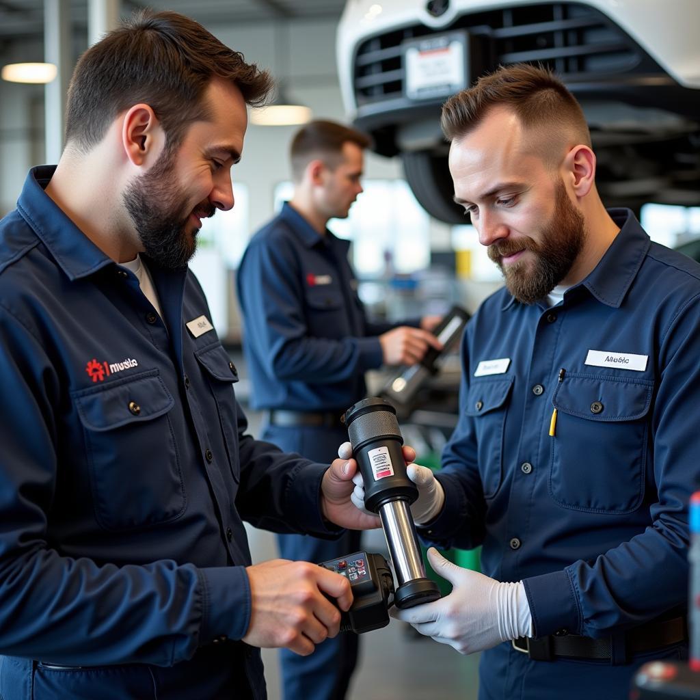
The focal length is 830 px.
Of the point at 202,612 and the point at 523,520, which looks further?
the point at 523,520

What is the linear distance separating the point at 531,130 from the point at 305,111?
6.74m

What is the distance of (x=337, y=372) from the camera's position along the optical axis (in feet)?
9.77

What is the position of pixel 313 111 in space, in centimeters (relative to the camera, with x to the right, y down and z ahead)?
(-51, -334, 1170)

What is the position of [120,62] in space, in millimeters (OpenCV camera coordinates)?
(-364, -456, 1324)

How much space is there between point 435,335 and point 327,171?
0.77 meters

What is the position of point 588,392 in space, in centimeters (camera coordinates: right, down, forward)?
(42, 7, 146)

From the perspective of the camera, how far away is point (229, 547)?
4.62 feet

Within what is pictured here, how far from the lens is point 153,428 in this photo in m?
1.29

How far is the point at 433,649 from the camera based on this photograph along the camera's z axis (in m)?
3.43

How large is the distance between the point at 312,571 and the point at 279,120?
7.32m

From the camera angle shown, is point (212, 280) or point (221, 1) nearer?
point (212, 280)

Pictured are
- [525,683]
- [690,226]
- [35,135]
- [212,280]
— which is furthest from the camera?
[35,135]

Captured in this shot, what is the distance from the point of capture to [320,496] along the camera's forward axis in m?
1.61

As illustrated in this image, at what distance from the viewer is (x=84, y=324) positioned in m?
1.25

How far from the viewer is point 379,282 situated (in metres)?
9.03

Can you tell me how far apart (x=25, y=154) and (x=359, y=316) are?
10634 millimetres

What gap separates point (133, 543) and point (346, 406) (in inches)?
73.6

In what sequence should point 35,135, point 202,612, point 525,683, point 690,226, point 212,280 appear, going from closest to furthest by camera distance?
1. point 202,612
2. point 525,683
3. point 212,280
4. point 690,226
5. point 35,135

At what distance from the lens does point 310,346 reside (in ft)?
9.66

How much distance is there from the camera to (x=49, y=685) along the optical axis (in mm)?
1234

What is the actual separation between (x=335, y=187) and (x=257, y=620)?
90.9 inches

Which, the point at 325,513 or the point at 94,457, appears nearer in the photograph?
the point at 94,457
